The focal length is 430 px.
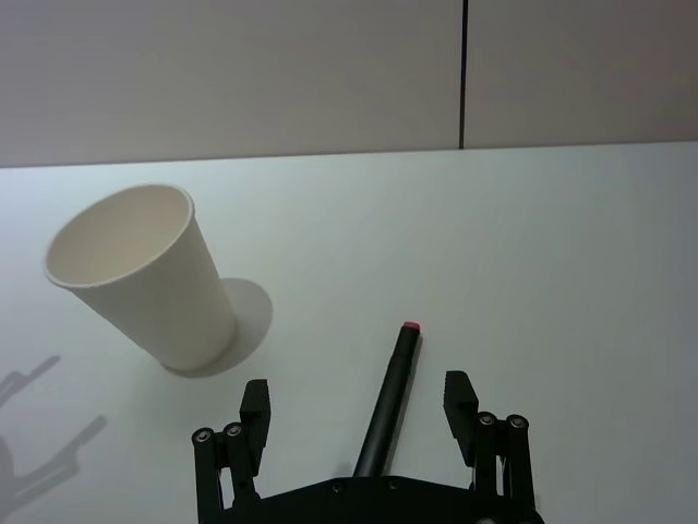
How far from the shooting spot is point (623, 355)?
0.280m

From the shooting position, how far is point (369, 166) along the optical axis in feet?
1.492

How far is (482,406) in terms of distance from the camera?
0.272 meters

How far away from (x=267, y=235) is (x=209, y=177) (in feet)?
0.432

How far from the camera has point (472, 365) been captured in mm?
292

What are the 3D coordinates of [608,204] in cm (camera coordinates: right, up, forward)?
(22.7, 5.0, 37.1)

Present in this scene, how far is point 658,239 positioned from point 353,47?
301 mm

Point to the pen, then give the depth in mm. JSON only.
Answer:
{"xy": [389, 399], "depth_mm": 266}

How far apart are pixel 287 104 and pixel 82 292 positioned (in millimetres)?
284

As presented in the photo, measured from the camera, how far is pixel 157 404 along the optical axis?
0.308 metres

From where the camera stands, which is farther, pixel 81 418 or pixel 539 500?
pixel 81 418

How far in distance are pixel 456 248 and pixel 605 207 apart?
135 mm

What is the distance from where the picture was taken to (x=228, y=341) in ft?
1.070

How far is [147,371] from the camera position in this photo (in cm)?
32.8

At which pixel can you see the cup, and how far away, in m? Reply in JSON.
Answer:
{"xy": [146, 273], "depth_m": 0.234}

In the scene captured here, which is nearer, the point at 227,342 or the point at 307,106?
the point at 227,342

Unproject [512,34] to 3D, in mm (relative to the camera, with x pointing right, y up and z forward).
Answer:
(137, 189, 354)

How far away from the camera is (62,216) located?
48.2 cm

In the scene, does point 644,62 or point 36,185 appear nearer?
point 644,62
